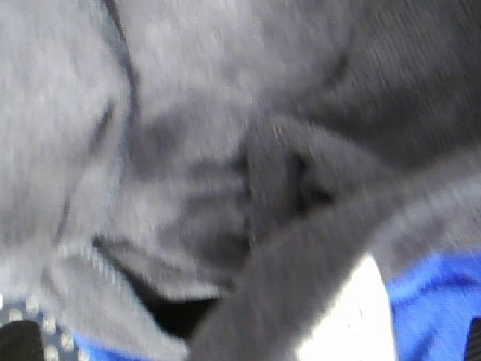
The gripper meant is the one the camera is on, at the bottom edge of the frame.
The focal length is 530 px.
In camera coordinates, the small white tag seen at (348,351) has a depth of 11.3 cm.
For the TCP to aim directly at the small white tag seen at (348,351), the required in-plane correction is 2.0 cm to the right and 0.6 cm up.
